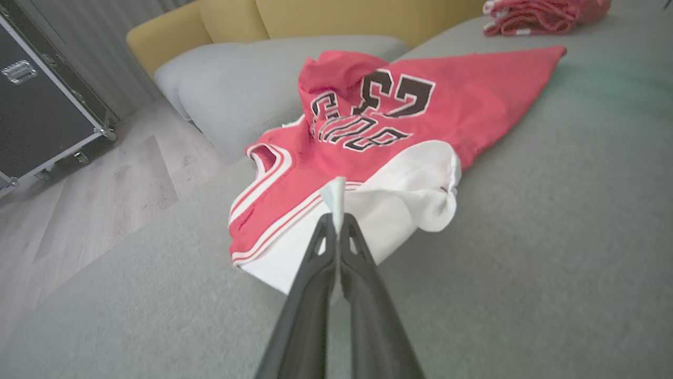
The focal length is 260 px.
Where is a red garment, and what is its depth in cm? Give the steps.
Pixel: (524, 17)
Opposite edges: (494, 18), (600, 18)
Span in pixels = 600 − 494 = 106 px
Actual span ≈ 16.9 cm
Distance = focal length × actual span / span in pixels = 260 × 16.9 / 106 = 41.5 cm
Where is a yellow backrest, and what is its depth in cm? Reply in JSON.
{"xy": [410, 20], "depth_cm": 73.4}
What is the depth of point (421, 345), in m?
0.153
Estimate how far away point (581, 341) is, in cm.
14.0
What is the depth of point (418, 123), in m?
0.268
